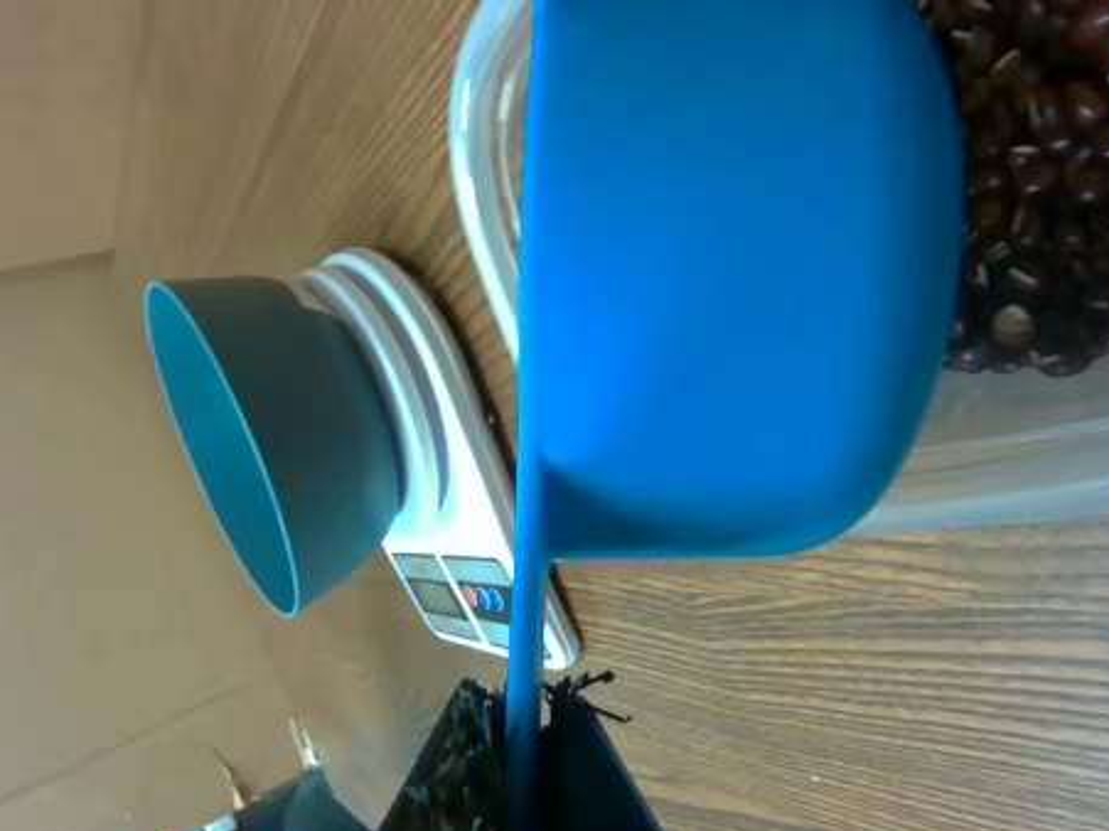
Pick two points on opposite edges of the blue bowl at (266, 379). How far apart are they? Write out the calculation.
Real size ≈ 13.6 cm
Edges: (217, 280), (351, 570)
Size in pixels = √((351 − 217)² + (570 − 280)²) = 319 px
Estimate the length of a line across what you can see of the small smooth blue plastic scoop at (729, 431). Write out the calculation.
Real size ≈ 4.3 cm
Edges: (521, 425), (914, 437)
Size in pixels = √((914 − 521)² + (437 − 425)²) = 393 px
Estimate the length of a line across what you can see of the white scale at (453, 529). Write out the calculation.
Real size ≈ 21.2 cm
Edges: (359, 251), (494, 652)
Size in pixels = √((494 − 359)² + (652 − 251)²) = 423 px
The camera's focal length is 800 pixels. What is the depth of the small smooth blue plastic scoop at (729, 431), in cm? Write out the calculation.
Distance from the camera = focal length × real size / size in pixels = 800 × 4.3 / 393 = 8.8 cm
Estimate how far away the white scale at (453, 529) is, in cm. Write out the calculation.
Distance from the camera = focal length × real size / size in pixels = 800 × 21.2 / 423 = 40.1 cm
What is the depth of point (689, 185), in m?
0.083
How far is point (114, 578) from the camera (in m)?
1.028
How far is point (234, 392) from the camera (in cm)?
29.9
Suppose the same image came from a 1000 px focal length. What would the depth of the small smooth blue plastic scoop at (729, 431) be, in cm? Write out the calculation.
Distance from the camera = focal length × real size / size in pixels = 1000 × 4.3 / 393 = 10.9 cm
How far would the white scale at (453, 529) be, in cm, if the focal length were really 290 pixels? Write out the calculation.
Distance from the camera = focal length × real size / size in pixels = 290 × 21.2 / 423 = 14.5 cm
